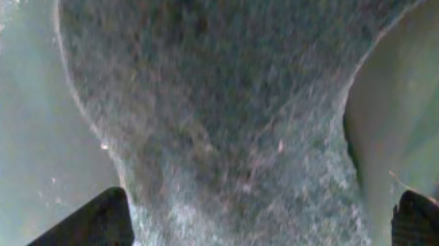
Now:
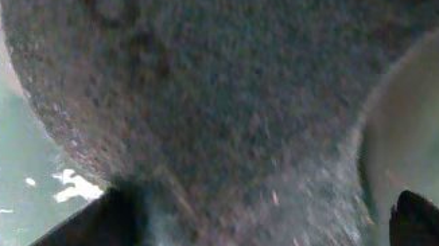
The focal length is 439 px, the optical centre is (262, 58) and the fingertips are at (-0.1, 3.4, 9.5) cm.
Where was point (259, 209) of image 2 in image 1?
[269, 156]
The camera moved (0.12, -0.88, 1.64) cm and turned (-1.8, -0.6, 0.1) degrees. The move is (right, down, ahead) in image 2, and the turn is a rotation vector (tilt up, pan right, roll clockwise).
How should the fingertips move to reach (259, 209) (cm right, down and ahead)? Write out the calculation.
Same point in image 1: (269, 156)
Lens distortion: small
Corrected for the turn = (269, 156) rotated by (1.8, 0.6, -0.1) degrees = (274, 142)
Shift in y = 142 - 209 = -67 px
Pixels from centre = 142 - 58 = 84 px
Depth = (focal length × move down - pixels from centre × move ahead) / shift = (439 × (-0.88) - 84 × 1.64) / (-67) = (-386.32 - 137.76) / (-67) = -524.08 / (-67) = 7.8 cm
Right of the camera = (x - centre x) × depth / focal length = (259 - 262) × 7.8 / 439 = -0.1 cm
Down from the camera = (y - centre y) × depth / focal length = (209 - 58) × 7.8 / 439 = 2.7 cm
Offset = (right, down, depth) - fingertips = (-0.1, 2.7, 7.8) - (-0.1, 3.4, 9.5) = (0.0, -0.7, -1.7) cm
If I closed now, would that point be between the fingertips? maybe
